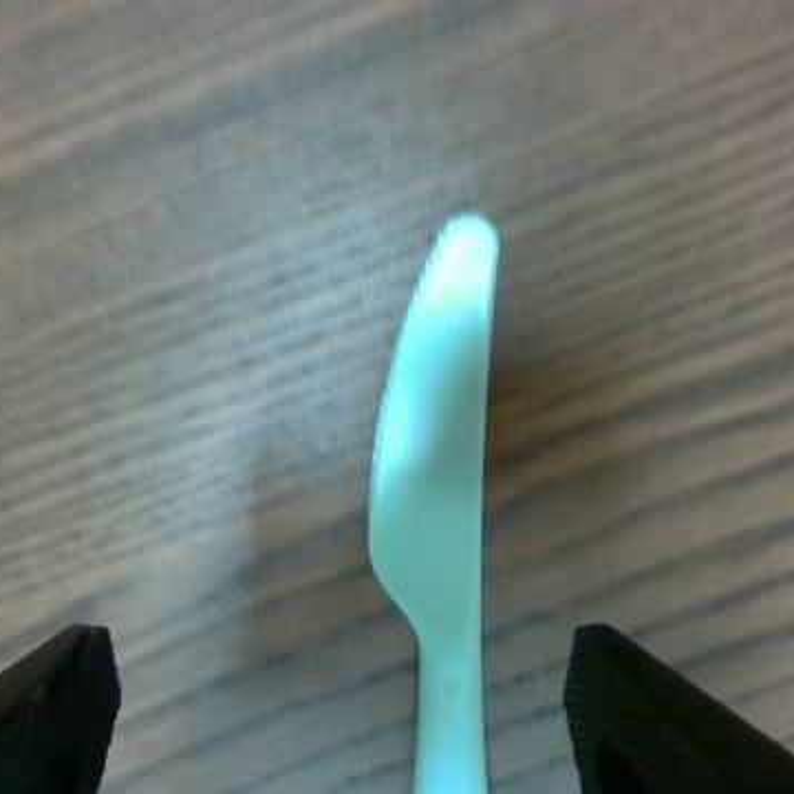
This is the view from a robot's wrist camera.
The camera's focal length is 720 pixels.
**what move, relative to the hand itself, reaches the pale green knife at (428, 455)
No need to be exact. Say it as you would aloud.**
Right two centimetres, up zero centimetres, forward five centimetres

